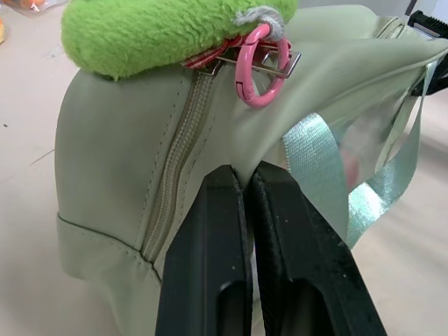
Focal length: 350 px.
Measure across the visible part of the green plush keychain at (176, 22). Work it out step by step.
Physical size ≈ 7.6 cm
Edges: (61, 41), (296, 4)
Size in pixels = sqrt((296 - 61)^2 + (41 - 4)^2) = 238 px
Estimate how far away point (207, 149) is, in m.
0.111
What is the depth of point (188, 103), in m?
0.112
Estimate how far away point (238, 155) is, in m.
0.098
